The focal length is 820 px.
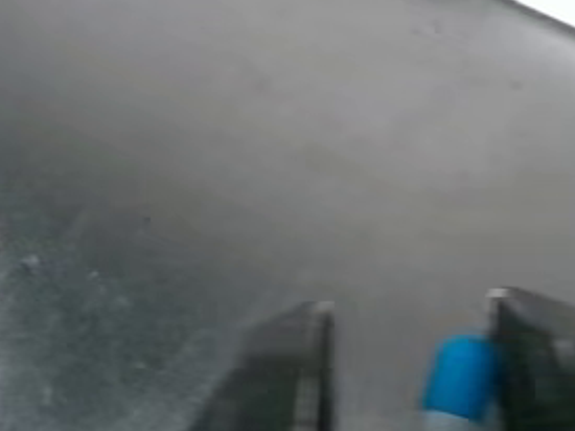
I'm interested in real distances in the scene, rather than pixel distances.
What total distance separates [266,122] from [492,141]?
0.034m

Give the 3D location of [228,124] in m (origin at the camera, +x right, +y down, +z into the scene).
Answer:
(-0.009, -0.013, 0.124)

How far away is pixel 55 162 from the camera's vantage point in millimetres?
121

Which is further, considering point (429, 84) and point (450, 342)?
point (429, 84)

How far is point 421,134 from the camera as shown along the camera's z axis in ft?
0.398

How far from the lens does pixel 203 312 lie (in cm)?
10.8

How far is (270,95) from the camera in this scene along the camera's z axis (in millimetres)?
126

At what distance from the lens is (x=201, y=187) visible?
11.8 cm

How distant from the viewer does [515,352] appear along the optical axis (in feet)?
0.291

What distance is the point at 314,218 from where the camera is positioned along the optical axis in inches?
4.51

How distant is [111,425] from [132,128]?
0.045 meters

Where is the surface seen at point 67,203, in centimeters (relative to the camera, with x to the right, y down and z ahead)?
(-3.1, -0.2, 11.7)

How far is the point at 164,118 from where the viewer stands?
0.409 feet

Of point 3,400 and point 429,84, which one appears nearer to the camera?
point 3,400

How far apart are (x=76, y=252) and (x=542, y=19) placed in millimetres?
81

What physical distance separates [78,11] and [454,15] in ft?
0.201

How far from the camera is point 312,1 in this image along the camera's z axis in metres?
0.136

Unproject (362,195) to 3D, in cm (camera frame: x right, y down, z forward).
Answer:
(1.1, -0.3, 11.6)

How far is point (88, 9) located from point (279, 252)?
0.055 m

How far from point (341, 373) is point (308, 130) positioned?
3.9 centimetres
